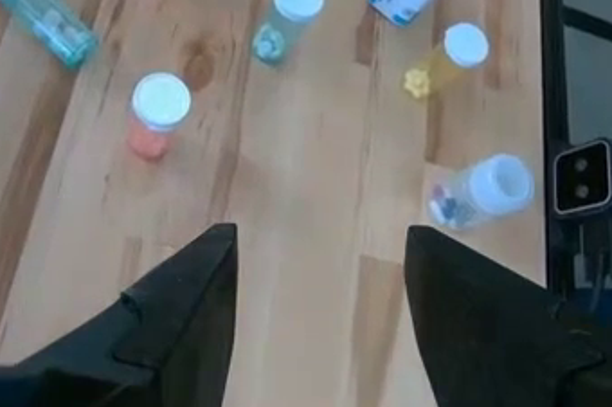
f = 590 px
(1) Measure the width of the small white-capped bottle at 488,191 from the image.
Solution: Measured across, the small white-capped bottle at 488,191 comes to 3.1 centimetres.
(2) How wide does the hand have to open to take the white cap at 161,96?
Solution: The real-world width of the white cap at 161,96 is close to 2.8 centimetres.
